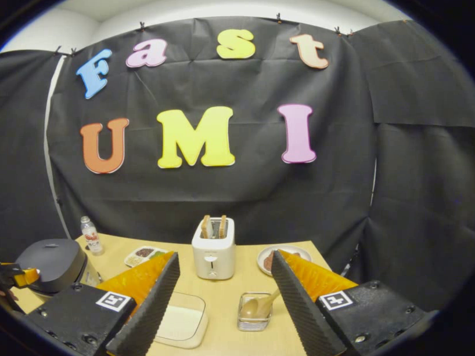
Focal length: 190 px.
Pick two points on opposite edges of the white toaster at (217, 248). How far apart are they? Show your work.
Actual size: about 12.0 cm
Opposite edges: (193, 250), (235, 247)
Size in the image = sqrt((235 - 193)^2 + (250 - 247)^2) = 42 px
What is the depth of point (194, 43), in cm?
73.5
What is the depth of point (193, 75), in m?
0.770
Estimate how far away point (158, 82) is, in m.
0.772
